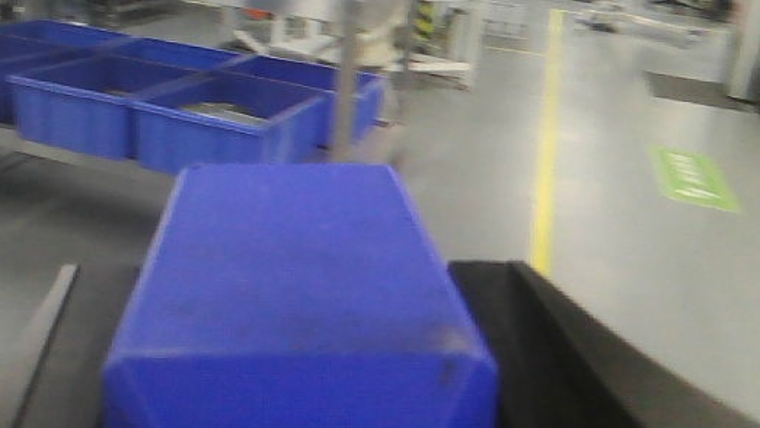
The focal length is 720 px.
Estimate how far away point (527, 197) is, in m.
2.954
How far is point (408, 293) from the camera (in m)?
0.090
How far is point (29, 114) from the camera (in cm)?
197.7
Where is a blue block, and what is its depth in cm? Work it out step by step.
Position in the image: (294, 315)
Opposite edges: (118, 326), (476, 326)
Size in the image = 476 - 118 = 358 px
Actual size ≈ 4.1 cm
Distance = focal length × actual size / size in the image = 720 × 4.1 / 358 = 8.2 cm
